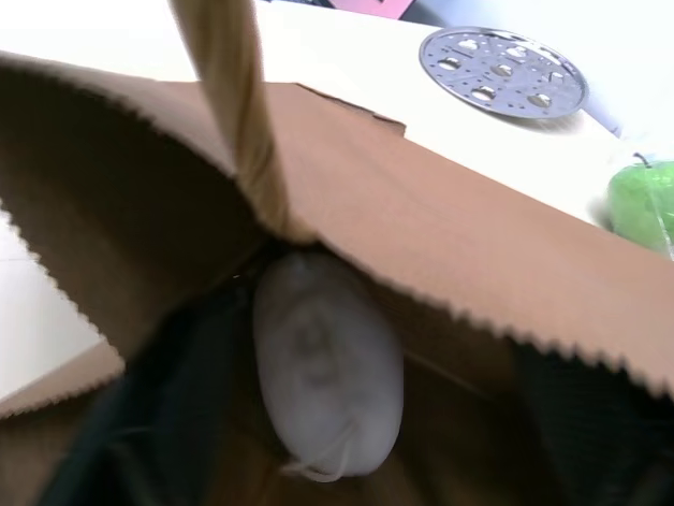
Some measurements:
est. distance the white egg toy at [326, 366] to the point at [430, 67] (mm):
540
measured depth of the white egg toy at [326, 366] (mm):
99
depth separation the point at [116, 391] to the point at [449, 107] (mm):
436
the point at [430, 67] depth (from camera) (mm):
550
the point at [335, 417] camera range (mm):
100
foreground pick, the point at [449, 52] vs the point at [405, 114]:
point at [405, 114]
